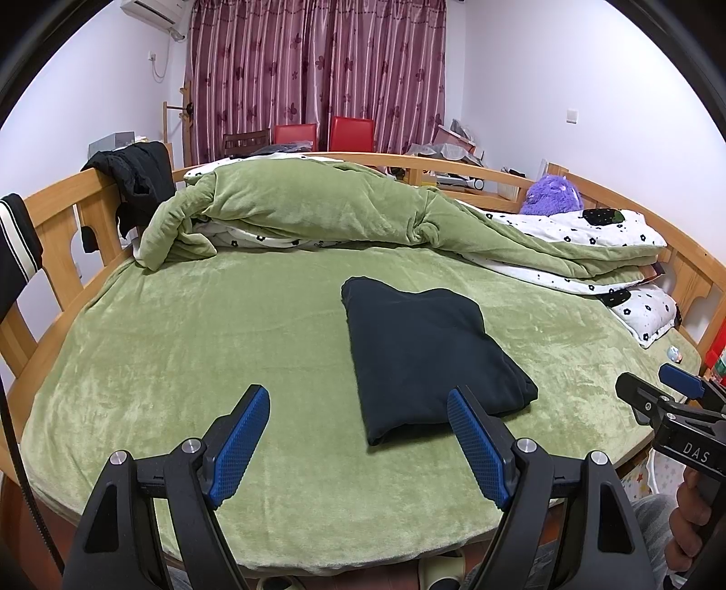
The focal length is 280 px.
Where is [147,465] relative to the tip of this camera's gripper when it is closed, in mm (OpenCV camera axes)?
(-72, 16, -66)

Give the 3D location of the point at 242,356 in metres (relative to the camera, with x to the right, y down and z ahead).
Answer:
(-0.206, 0.072, 0.462)

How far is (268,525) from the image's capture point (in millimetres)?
243

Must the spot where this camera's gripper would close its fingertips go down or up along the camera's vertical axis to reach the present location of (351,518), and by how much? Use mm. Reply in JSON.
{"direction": "down", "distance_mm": 199}

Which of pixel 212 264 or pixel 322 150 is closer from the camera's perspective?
pixel 212 264

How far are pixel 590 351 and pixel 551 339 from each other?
0.121 metres

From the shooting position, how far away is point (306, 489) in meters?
0.287

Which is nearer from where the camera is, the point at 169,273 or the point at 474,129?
the point at 169,273

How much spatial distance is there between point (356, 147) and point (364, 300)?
6.543ft

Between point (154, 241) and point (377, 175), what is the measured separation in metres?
0.761

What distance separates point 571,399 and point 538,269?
50.8 cm

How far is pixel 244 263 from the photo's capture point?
744 millimetres

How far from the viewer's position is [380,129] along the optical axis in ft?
6.941

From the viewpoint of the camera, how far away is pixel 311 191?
2.403 ft

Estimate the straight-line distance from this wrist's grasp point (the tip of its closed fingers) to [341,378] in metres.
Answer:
0.314

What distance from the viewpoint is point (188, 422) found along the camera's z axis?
337mm

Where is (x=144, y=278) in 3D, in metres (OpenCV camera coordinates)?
(-0.653, -0.114, 0.666)

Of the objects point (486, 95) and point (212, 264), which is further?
point (486, 95)

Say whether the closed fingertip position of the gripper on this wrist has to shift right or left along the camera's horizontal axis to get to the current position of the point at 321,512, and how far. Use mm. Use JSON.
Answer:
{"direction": "left", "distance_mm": 43}

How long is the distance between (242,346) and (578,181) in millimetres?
1687

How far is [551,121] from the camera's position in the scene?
3.636ft

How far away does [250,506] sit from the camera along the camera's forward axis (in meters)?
0.258

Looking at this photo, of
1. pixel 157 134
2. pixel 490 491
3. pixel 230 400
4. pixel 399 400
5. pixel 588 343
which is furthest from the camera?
pixel 157 134

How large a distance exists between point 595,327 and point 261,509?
0.871m

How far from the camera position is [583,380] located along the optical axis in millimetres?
431

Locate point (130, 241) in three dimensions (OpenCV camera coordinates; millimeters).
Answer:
(-868, -283, 771)

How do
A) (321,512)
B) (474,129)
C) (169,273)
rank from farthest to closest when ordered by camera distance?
1. (474,129)
2. (169,273)
3. (321,512)
